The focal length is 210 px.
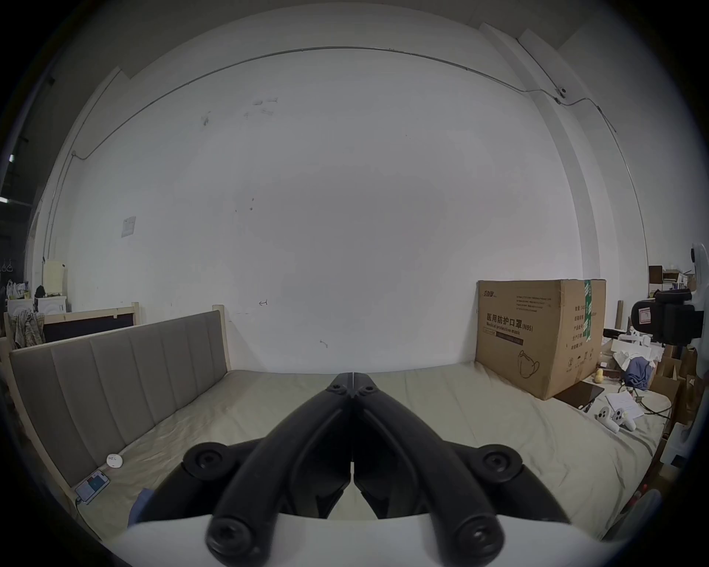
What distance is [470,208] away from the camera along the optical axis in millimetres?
1135

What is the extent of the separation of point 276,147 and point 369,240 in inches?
33.61

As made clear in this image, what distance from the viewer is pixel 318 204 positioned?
1.109 meters

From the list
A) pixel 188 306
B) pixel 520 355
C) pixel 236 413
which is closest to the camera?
pixel 236 413

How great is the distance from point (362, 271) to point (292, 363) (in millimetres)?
646

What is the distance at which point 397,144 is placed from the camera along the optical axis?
1.123 metres

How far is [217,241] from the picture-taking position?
1.081 meters

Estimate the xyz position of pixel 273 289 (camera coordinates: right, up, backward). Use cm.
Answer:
(-44.9, -2.6, -110.0)

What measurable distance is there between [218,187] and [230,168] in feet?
0.479

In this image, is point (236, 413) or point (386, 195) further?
point (386, 195)

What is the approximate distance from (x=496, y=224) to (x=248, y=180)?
1.602 metres

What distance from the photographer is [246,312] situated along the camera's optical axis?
1.091 meters

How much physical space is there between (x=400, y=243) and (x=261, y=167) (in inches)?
38.08

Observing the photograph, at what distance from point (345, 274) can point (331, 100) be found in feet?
4.155

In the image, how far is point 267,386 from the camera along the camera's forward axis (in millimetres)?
898

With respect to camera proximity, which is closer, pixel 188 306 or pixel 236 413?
pixel 236 413

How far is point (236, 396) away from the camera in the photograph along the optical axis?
0.755 meters

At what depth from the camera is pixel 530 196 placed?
1141 millimetres

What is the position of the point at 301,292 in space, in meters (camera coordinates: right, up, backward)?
(-0.287, -0.041, -1.106)

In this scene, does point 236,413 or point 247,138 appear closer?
point 236,413

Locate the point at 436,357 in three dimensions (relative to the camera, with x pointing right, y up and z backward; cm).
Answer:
(48.2, -43.1, -113.4)

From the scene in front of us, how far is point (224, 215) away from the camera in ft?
3.554

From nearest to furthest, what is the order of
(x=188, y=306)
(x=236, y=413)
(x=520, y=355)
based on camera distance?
(x=236, y=413) → (x=520, y=355) → (x=188, y=306)
